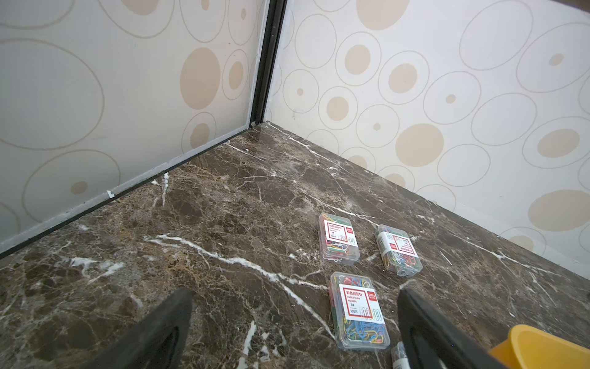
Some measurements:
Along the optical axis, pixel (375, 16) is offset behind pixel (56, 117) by 21.9 centimeters.
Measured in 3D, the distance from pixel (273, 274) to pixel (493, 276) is 41.2 centimeters.
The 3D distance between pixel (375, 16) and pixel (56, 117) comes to 56.1 centimeters.
